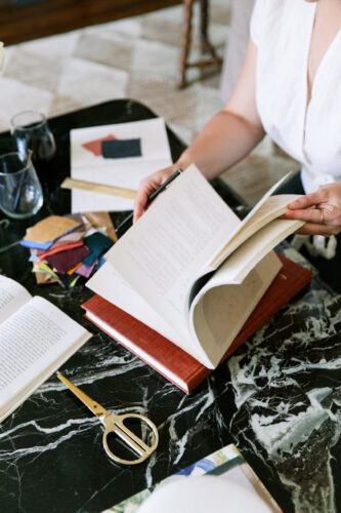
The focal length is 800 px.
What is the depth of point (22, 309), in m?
1.078
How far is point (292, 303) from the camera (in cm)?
108.2
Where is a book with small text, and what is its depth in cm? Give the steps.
Position in the image: (196, 268)
Endpoints: (99, 325), (296, 196)
Apparent size = sqrt((296 - 99)**2 + (325 - 196)**2) = 235 px
True size ~ 29.2 cm
Depth = focal length * true size / apparent size = 800 * 29.2 / 235 = 99.4 cm
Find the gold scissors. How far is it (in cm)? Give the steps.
Position in the image: (117, 427)
Endpoints: (57, 375), (150, 455)
Apparent size = sqrt((150 - 57)**2 + (455 - 375)**2) = 123 px
True size ~ 14.3 cm
Depth = focal length * true size / apparent size = 800 * 14.3 / 123 = 93.0 cm
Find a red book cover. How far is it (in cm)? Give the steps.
Position in the image: (176, 355)
Endpoints: (123, 345), (309, 281)
Apparent size = sqrt((309 - 123)**2 + (345 - 281)**2) = 197 px
True size ~ 25.4 cm
Depth = focal length * true size / apparent size = 800 * 25.4 / 197 = 103.1 cm
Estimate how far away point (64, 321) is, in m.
1.065
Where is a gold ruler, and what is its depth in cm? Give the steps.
Position in the image: (98, 188)
Endpoints: (62, 182), (135, 194)
Apparent size = sqrt((135 - 62)**2 + (194 - 182)**2) = 74 px
True size ~ 12.0 cm
Depth = focal length * true size / apparent size = 800 * 12.0 / 74 = 129.7 cm
